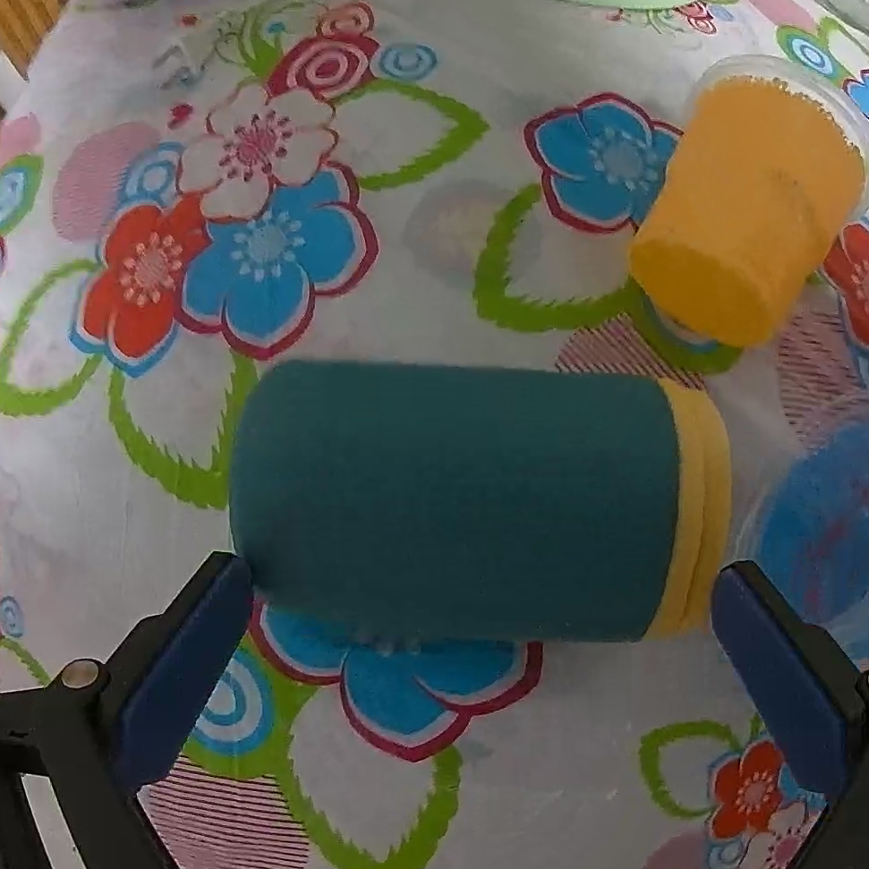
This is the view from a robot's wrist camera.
Grasp planning: width of the teal cup at 455,500? Tell me briefly.
Looks like 65 millimetres.
Estimate, in the real 3D scene, the distance from the counter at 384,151 to the teal cup at 455,500. Tell me briefly.
About 149 millimetres.
Say which is nearer to the lens: the counter or the orange cup at 750,206. Tell me briefly.
Closer: the orange cup
At what distance from the camera does the teal cup at 455,500 appear? Tell me briefly.
Depth: 111 millimetres.
